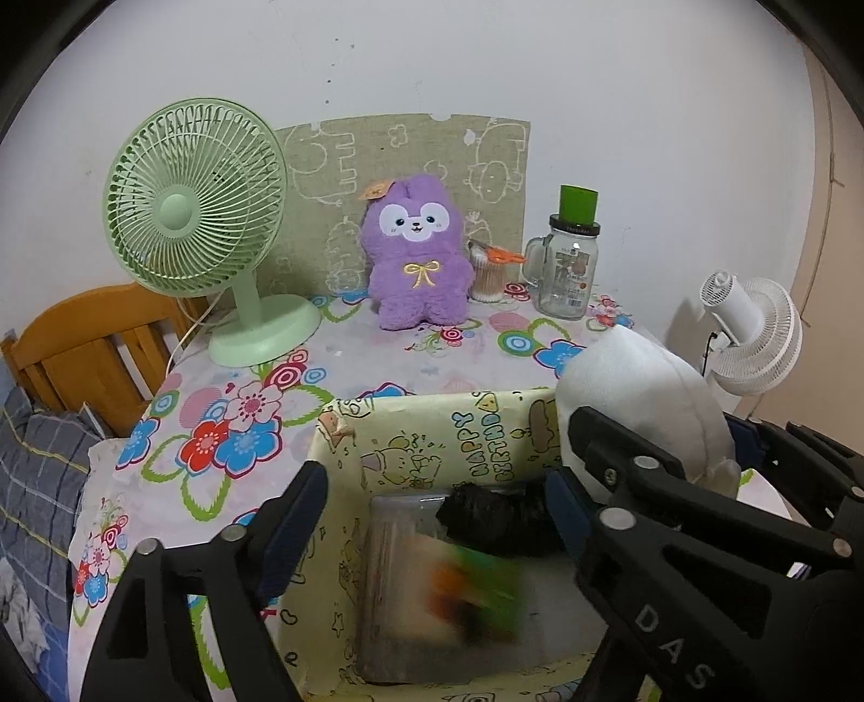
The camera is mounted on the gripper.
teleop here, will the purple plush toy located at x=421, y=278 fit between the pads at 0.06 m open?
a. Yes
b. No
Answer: b
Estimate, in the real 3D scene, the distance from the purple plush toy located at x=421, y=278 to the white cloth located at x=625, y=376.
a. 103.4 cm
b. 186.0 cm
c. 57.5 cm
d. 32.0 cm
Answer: d
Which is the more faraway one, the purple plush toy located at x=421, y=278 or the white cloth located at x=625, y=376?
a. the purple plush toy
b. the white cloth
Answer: a
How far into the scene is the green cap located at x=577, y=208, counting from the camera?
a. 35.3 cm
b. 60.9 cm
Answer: a
